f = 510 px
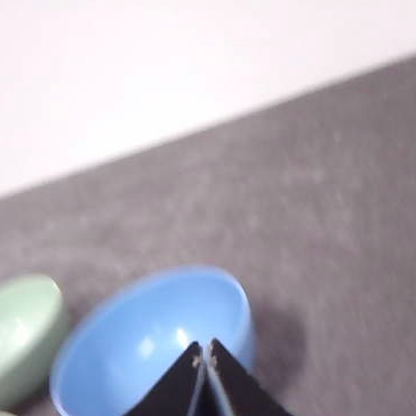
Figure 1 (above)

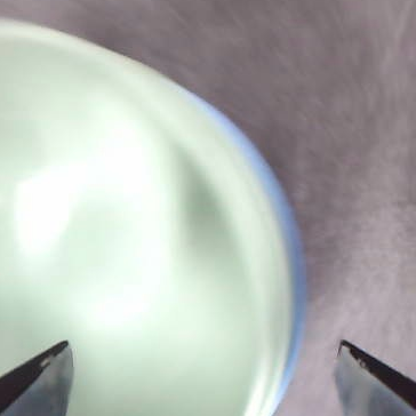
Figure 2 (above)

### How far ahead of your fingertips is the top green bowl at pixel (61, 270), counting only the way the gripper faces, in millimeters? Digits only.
69

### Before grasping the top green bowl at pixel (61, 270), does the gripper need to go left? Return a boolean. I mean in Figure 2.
True

